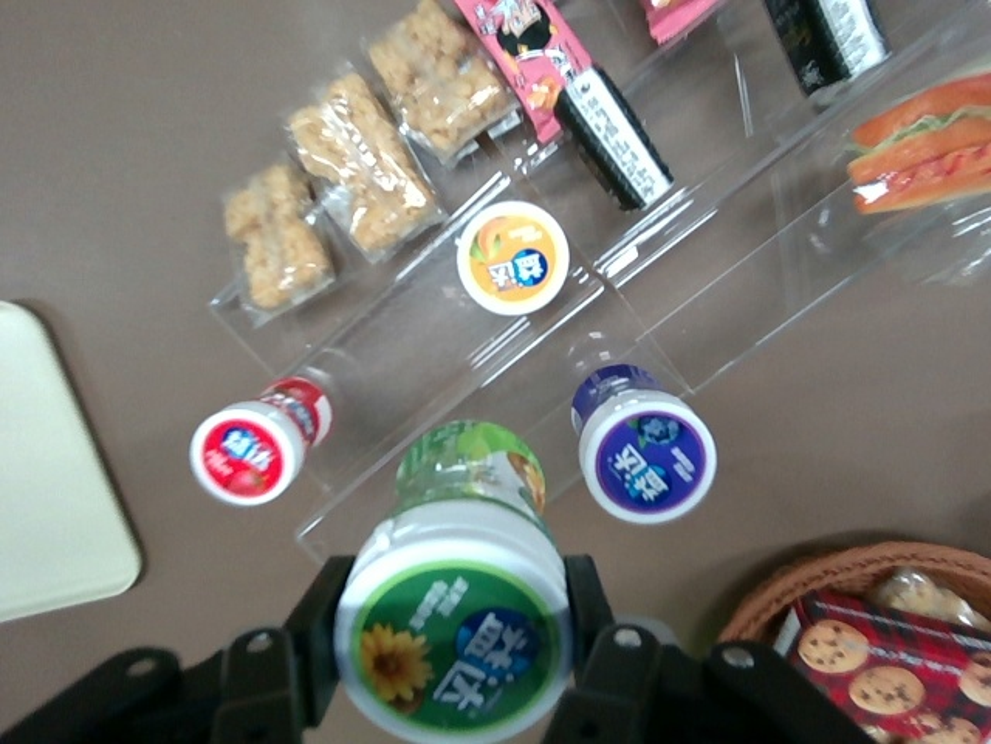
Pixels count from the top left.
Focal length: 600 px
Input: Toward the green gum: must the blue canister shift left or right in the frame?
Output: Left
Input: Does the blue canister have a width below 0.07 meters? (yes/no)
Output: Yes
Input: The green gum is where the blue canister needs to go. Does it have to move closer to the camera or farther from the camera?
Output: Closer
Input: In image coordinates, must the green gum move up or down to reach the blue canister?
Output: Up
